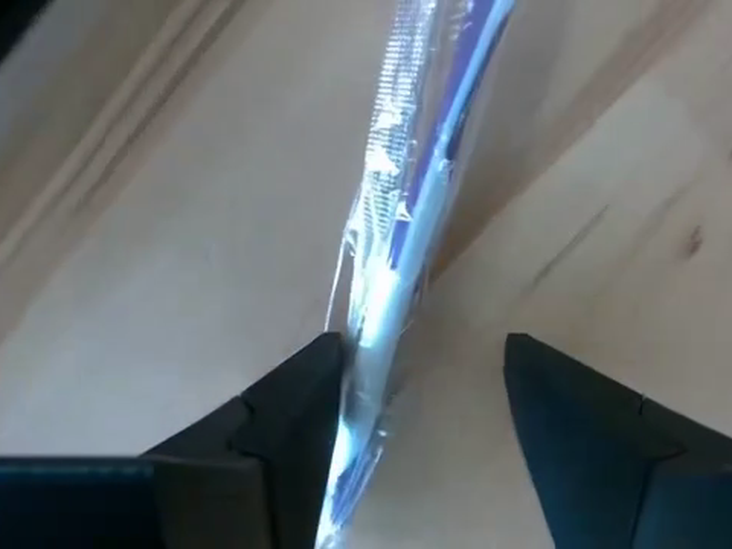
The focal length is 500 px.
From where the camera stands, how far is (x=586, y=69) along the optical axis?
8.7 centimetres

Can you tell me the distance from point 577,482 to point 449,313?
37 millimetres

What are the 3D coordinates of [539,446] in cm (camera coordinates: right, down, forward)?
(3.1, 3.1, 8.7)

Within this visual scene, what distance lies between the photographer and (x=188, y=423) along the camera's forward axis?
103mm

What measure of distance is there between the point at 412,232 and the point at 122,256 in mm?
57

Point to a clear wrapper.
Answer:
[412, 139]

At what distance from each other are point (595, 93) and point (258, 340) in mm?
79

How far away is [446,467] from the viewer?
0.102m

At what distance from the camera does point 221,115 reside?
9.2 cm

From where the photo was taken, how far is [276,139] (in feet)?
0.303

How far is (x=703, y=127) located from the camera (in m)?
0.088

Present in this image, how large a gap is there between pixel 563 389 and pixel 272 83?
0.240ft

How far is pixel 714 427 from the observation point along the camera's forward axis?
0.319 ft

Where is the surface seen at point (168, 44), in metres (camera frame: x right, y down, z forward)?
(-0.036, -0.042, 0.091)

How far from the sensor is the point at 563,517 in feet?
0.258
